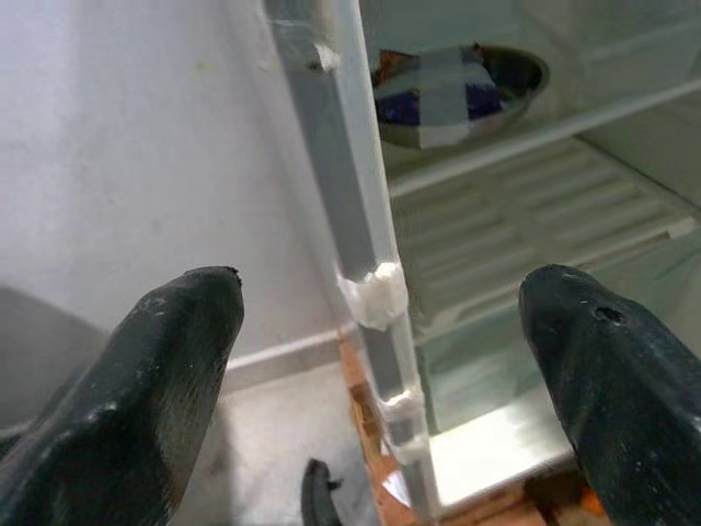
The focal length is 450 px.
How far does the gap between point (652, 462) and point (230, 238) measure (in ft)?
2.294

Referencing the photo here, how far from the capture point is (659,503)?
6.0cm

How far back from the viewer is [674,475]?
0.057 meters

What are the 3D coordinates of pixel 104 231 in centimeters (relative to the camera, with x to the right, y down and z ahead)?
(-37.2, -4.8, 65.7)

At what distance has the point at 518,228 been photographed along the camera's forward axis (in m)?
0.471

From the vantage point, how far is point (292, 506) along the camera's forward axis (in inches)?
30.50

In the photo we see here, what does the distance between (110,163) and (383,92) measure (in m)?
0.428

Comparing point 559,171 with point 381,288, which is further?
point 559,171

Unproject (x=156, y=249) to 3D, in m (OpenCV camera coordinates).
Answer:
(-0.310, -0.023, 0.694)

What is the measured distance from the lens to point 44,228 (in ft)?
2.073

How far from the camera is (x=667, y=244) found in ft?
1.476

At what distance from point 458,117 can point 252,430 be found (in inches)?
29.91

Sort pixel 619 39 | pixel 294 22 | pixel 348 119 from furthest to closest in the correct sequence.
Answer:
pixel 619 39
pixel 348 119
pixel 294 22

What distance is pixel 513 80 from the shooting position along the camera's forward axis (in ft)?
1.150

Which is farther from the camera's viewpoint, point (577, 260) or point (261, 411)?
point (261, 411)

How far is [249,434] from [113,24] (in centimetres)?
71.7

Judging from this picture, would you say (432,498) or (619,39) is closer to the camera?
(619,39)

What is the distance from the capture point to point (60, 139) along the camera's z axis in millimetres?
564

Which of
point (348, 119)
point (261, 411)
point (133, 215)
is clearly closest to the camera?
point (348, 119)

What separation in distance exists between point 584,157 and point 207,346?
0.568m

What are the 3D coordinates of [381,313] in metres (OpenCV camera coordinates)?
(0.016, 0.028, 0.246)

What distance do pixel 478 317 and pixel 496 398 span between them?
0.652 feet

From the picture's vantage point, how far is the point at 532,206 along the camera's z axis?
0.489m
